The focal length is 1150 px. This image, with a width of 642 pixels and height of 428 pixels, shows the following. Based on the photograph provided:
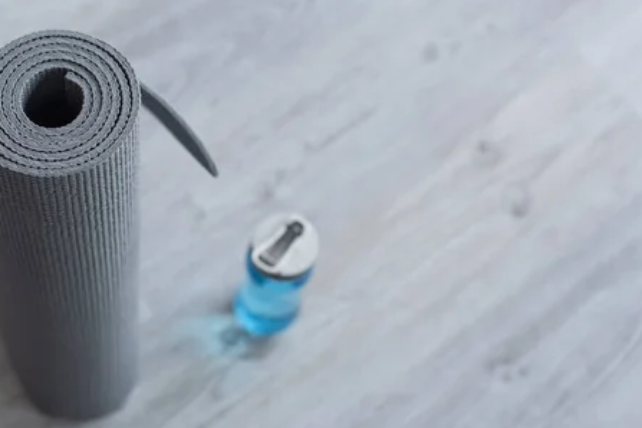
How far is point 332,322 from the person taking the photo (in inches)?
53.6

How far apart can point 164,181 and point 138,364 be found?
0.75 feet

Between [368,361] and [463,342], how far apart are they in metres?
0.12

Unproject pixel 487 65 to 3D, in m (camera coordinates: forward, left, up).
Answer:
(1.50, -0.22, 0.19)

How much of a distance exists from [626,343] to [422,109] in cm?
38

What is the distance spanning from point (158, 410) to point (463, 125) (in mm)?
521

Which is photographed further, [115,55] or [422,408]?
[422,408]

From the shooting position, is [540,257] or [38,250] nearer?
[38,250]

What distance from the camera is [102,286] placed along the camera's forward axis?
97 centimetres

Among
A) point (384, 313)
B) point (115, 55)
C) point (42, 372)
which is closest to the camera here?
point (115, 55)

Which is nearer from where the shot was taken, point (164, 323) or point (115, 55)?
point (115, 55)

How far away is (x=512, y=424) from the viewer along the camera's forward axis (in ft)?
4.43

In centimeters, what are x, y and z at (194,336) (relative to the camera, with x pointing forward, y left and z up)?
(133, 15, -14)

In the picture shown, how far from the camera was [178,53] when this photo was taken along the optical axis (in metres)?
1.44

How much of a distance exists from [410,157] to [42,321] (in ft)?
1.91

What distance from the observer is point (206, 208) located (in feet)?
4.53

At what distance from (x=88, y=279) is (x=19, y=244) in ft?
0.28

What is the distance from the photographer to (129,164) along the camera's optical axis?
0.82m

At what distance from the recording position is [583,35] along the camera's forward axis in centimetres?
154

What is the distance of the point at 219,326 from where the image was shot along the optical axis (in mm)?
1341

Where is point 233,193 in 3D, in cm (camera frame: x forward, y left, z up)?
(139, 11, 3)

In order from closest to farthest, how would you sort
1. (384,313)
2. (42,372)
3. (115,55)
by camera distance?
(115,55) → (42,372) → (384,313)

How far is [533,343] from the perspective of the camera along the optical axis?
1.38m
